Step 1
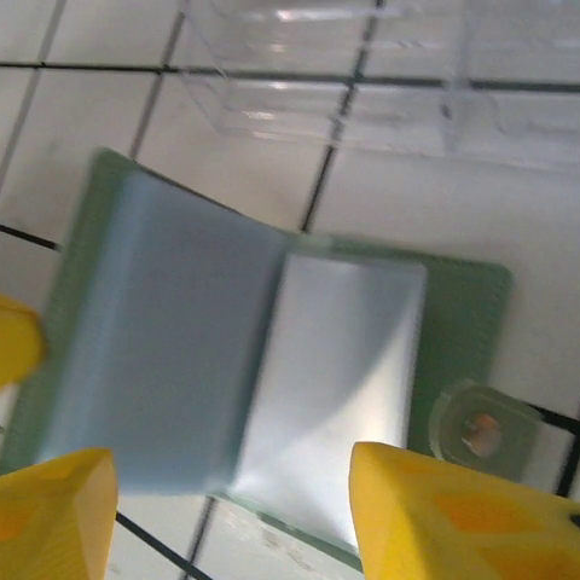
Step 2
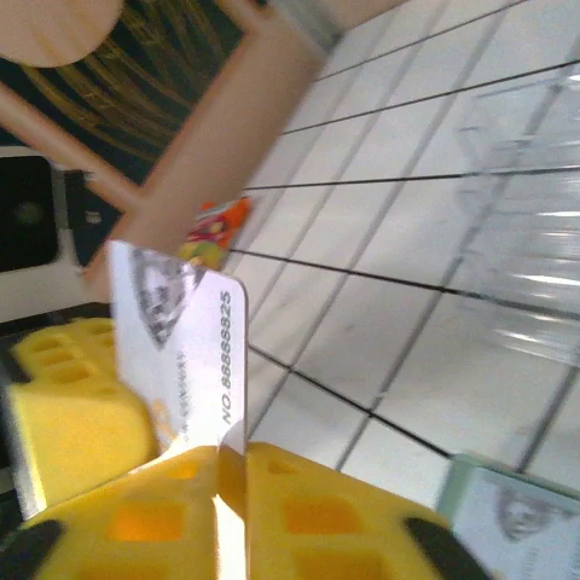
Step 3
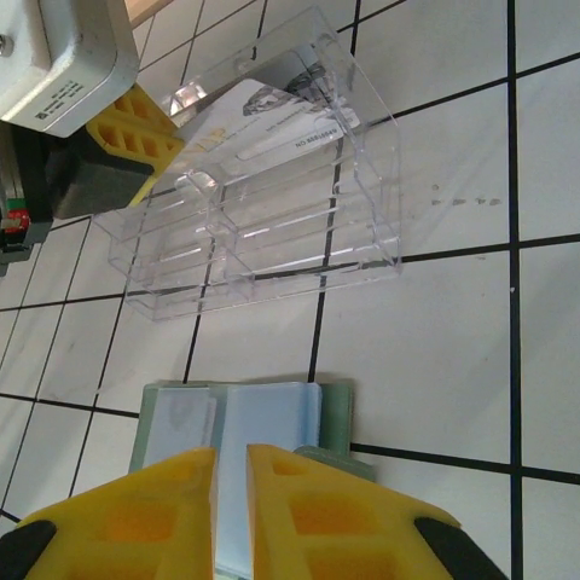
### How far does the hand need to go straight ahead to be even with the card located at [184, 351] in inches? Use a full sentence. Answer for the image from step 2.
Depth-wise, along the approach, the card located at [184, 351] lies in front of the fingers by 0.5 inches.

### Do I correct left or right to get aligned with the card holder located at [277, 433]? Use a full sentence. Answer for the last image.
With respect to the fingers, the card holder located at [277, 433] is located on the right.

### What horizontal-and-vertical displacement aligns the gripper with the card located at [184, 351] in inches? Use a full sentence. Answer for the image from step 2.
Lining the jaws up with the card located at [184, 351] requires a translation of 0.4 inches left and 0.8 inches up.

